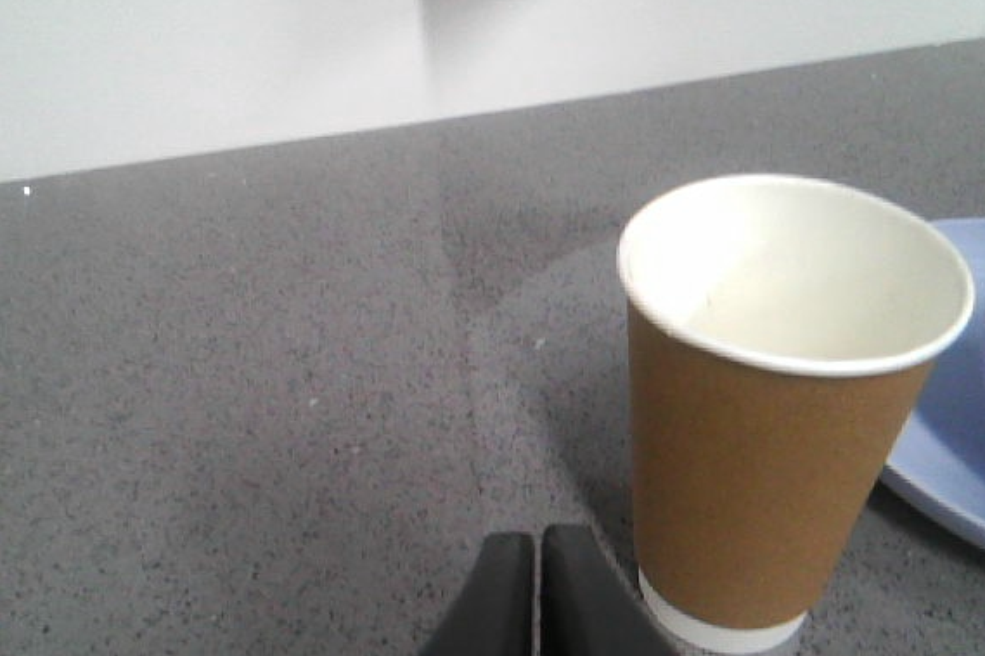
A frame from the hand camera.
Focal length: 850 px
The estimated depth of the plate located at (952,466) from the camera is 31.4 centimetres.
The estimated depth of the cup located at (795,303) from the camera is 25.6 centimetres.
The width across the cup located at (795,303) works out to 7.3 centimetres.
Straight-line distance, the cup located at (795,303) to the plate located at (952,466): 11.0 centimetres.
